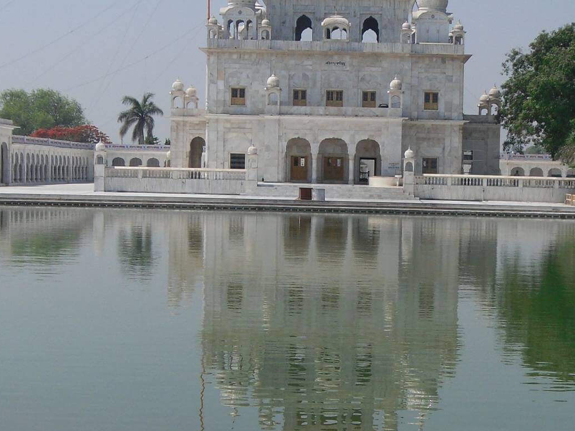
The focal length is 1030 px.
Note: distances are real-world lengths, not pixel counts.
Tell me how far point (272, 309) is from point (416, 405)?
219 inches

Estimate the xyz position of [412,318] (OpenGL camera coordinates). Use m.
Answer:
(1.79, -1.48, -14.74)

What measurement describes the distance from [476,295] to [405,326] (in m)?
3.47

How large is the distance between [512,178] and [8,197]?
23124 millimetres

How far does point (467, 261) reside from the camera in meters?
22.4

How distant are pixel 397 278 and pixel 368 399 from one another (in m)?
9.16

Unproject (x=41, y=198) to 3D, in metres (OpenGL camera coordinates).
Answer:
(-10.37, 0.72, -43.75)

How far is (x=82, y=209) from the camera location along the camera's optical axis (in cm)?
4092

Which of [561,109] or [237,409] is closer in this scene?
[237,409]

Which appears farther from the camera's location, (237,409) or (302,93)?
(302,93)

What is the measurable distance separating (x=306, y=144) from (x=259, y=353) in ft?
145

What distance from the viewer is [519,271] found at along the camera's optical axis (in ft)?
68.8

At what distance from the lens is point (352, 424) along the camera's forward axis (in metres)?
9.26

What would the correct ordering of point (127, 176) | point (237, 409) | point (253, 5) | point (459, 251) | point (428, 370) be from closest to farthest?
point (237, 409)
point (428, 370)
point (459, 251)
point (127, 176)
point (253, 5)

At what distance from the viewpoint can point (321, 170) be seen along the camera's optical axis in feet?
185

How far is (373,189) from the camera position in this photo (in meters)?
47.0

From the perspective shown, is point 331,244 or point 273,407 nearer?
point 273,407

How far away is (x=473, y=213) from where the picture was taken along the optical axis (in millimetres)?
40569

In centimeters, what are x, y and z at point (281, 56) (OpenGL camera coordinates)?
(-29, 859, -5517)

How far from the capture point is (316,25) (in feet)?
190

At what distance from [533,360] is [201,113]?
4720 cm

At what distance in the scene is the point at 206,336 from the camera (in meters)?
13.1

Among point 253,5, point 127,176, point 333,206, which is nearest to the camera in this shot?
point 333,206
